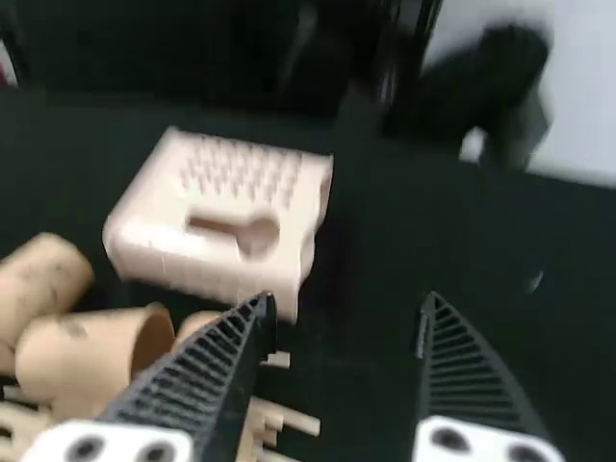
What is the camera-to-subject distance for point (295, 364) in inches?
13.59

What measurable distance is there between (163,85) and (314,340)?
1.910ft

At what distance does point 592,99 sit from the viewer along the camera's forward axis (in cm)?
92.7

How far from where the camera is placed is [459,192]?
44.6cm

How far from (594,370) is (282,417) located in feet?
0.832

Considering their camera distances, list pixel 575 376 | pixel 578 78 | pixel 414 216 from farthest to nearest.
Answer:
pixel 578 78
pixel 414 216
pixel 575 376

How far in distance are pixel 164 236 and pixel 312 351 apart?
0.150 meters

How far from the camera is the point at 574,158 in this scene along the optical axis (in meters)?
1.021

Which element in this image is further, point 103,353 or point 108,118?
point 108,118

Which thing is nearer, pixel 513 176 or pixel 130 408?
pixel 130 408

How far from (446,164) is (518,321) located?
177mm

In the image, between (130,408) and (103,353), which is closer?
(130,408)

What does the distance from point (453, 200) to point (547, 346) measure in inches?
6.10

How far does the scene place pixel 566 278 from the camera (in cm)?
39.7

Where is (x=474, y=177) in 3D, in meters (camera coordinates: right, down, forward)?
(0.179, -0.049, 0.458)

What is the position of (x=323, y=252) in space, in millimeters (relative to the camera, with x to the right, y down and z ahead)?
(19, 26, 403)

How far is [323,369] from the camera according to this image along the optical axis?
34.3 centimetres

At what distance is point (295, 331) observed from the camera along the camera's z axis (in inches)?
14.17

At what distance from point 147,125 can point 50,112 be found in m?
0.112

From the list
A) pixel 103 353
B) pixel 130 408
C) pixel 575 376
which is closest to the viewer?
pixel 130 408

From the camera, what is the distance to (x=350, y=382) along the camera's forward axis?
338 millimetres

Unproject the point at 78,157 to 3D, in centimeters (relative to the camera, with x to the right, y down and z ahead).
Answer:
(-23.4, -7.0, 45.8)

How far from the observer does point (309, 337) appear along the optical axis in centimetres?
35.7
